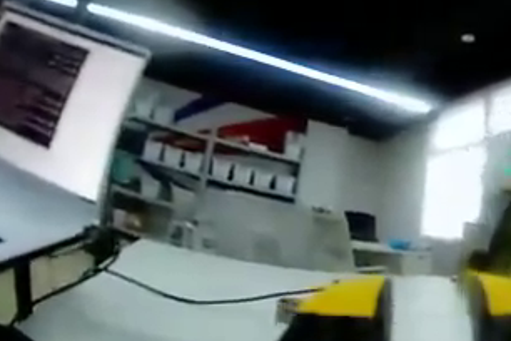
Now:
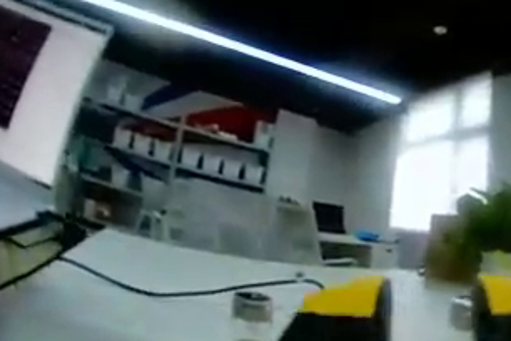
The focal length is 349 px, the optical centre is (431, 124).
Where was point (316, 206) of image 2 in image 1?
[348, 215]
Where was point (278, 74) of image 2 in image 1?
[307, 85]
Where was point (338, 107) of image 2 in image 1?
[367, 117]
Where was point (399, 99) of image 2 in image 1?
[429, 107]
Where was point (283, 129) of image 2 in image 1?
[313, 139]
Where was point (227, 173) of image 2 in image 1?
[259, 183]
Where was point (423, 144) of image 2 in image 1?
[453, 151]
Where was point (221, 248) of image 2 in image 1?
[254, 257]
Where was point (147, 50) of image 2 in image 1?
[175, 65]
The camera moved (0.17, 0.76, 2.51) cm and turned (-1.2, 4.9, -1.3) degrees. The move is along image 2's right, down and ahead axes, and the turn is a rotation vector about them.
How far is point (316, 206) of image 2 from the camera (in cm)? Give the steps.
Same point in image 1: (348, 215)
Lens distortion: too large to triangulate
Depth by eye ≈ 346.2 cm
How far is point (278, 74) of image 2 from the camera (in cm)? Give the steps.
Same point in image 1: (307, 85)
Lens distortion: too large to triangulate
Depth by eye ≈ 477.2 cm
